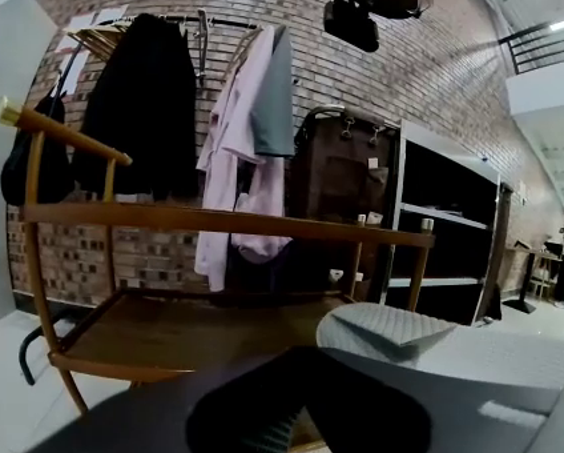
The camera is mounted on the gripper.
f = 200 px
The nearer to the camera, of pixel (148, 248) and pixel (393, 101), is pixel (148, 248).
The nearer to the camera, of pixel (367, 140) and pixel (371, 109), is pixel (367, 140).
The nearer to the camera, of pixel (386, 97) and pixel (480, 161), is pixel (480, 161).
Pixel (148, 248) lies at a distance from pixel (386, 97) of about 164.8cm.
